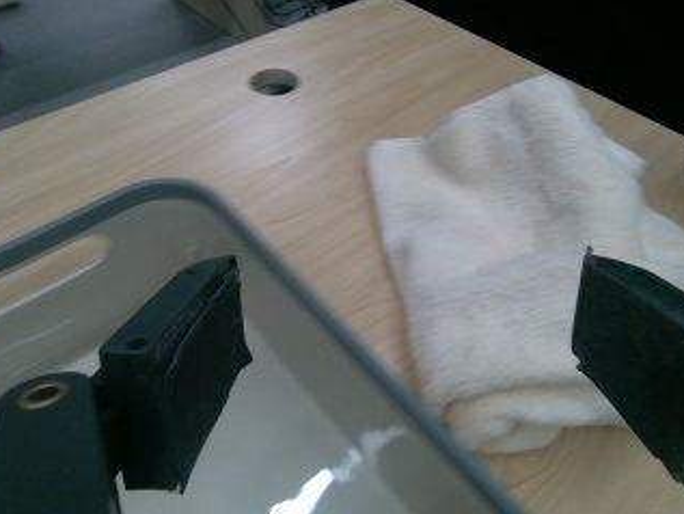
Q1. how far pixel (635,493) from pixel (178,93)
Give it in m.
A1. 0.467 meters.

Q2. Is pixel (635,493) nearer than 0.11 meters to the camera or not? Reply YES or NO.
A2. NO.

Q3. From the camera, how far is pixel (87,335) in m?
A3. 0.284 meters.

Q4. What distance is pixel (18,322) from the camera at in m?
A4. 0.246 meters.

